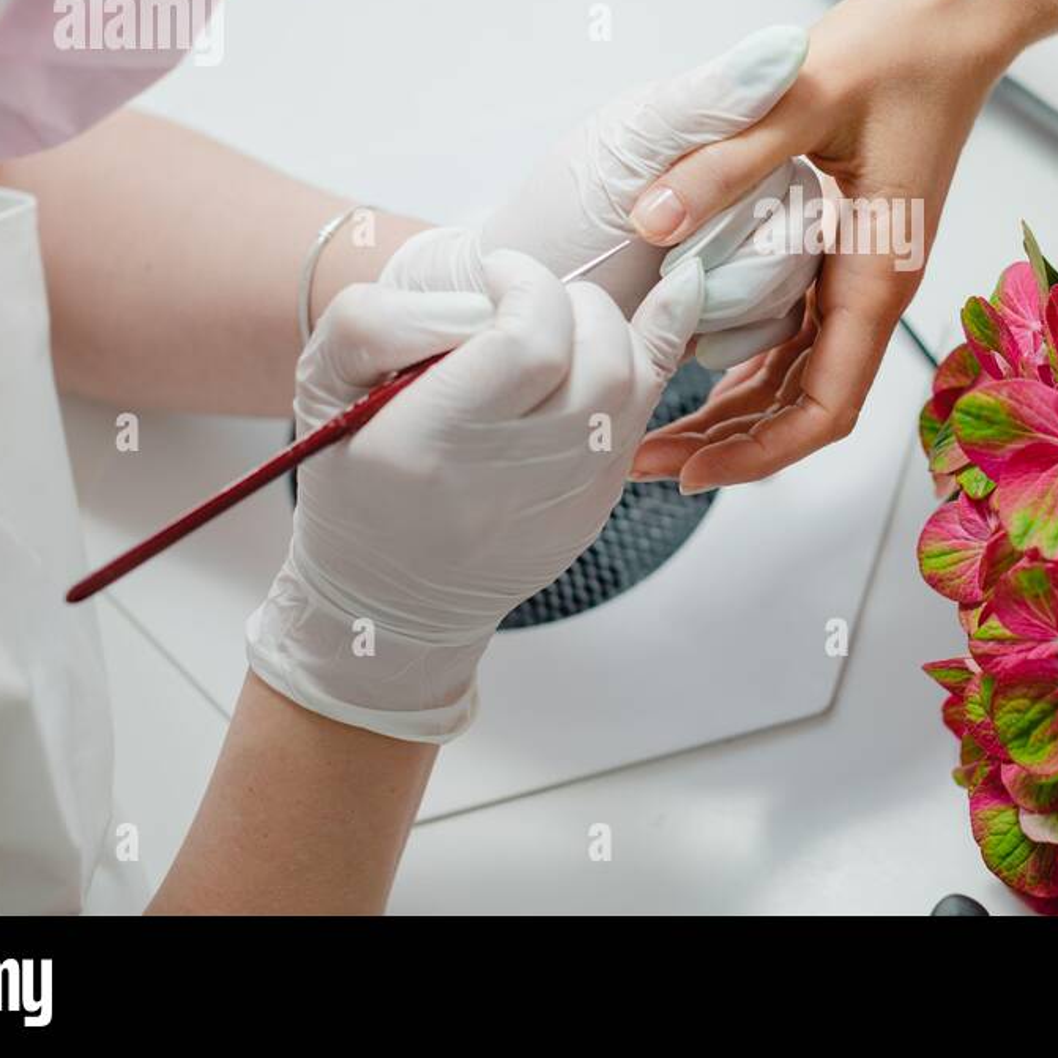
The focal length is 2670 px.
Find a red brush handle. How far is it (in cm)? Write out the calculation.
Location: (286, 458)
Endpoints: (68, 601), (631, 240)
Apparent span = √((631 − 68)² + (601 − 240)²) = 669 px
True span ≈ 18.1 cm
Depth = focal length × true span / apparent span = 2670 × 18.1 / 669 = 72.2 cm
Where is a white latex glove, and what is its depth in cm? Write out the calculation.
Location: (454, 483)
Endpoints: (306, 704), (585, 281)
Apparent span = √((585 − 306)² + (704 − 281)²) = 507 px
True span ≈ 14.6 cm
Depth = focal length × true span / apparent span = 2670 × 14.6 / 507 = 76.9 cm
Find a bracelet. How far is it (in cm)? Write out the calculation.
Location: (314, 267)
Endpoints: (298, 347), (349, 205)
Apparent span = √((349 − 298)² + (347 − 205)²) = 151 px
True span ≈ 5.2 cm
Depth = focal length × true span / apparent span = 2670 × 5.2 / 151 = 91.9 cm
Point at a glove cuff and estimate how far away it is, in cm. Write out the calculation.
Location: (360, 664)
Endpoints: (249, 618), (475, 715)
Apparent span = √((475 − 249)² + (715 − 618)²) = 246 px
True span ≈ 7.2 cm
Depth = focal length × true span / apparent span = 2670 × 7.2 / 246 = 78.1 cm
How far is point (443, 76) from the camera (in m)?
1.012
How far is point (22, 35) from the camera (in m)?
0.761
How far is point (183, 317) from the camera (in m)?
0.919
